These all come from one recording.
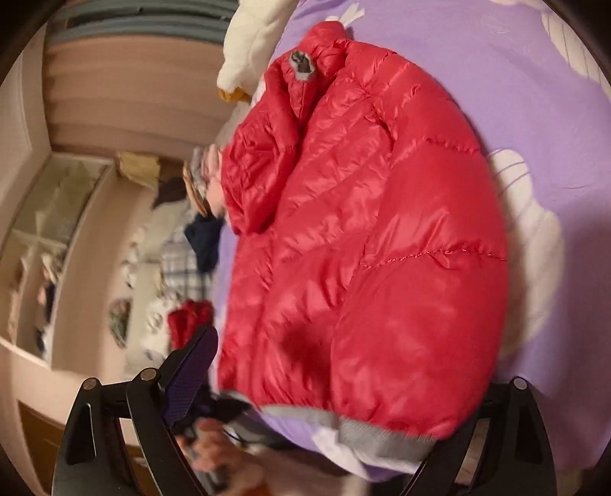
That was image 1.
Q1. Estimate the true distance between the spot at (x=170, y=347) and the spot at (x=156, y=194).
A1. 1.297 m

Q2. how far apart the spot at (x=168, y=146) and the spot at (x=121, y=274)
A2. 1.009 m

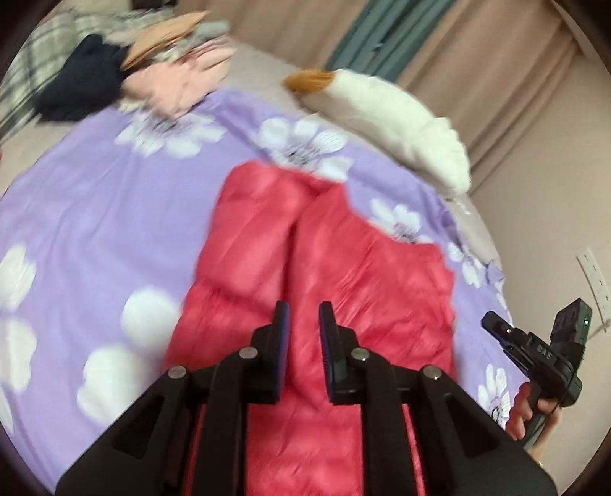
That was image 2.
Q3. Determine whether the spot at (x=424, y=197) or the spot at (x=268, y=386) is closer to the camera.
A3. the spot at (x=268, y=386)

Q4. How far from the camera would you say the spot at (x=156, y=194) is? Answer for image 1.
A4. 1.573 m

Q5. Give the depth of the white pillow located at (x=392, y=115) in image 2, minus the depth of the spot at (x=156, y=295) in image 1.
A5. -0.628 m

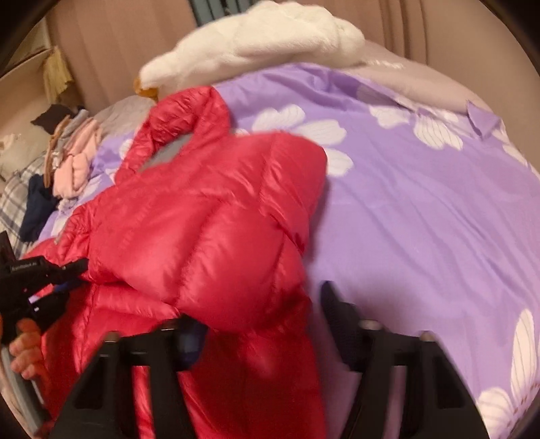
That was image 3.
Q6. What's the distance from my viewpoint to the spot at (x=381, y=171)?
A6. 0.194 m

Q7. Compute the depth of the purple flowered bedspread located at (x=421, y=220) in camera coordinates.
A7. 0.148 m

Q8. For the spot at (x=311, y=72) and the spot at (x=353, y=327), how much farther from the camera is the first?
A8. 0.205 m

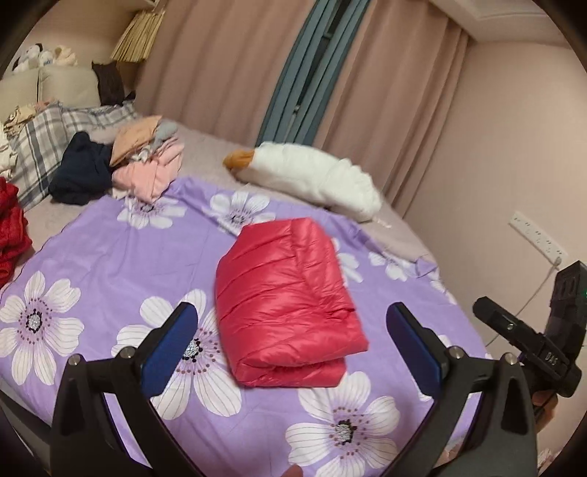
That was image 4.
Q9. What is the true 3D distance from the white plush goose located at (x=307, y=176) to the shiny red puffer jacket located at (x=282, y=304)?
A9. 0.542 m

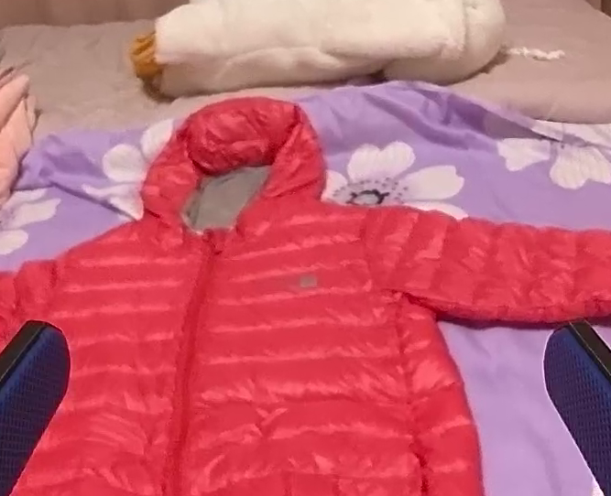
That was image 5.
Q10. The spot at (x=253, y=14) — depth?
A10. 0.799 m

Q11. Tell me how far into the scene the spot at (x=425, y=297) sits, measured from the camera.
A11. 0.482 m

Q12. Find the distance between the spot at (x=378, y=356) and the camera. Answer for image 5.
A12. 0.447 m

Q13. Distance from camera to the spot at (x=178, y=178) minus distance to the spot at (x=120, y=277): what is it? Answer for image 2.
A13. 0.120 m

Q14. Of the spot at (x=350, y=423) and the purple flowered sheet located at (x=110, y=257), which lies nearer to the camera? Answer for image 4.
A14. the spot at (x=350, y=423)

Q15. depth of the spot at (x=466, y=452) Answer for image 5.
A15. 0.358 m

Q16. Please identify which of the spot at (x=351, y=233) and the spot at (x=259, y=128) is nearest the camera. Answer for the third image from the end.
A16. the spot at (x=351, y=233)

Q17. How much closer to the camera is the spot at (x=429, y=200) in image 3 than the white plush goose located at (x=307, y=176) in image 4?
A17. 0.589 m

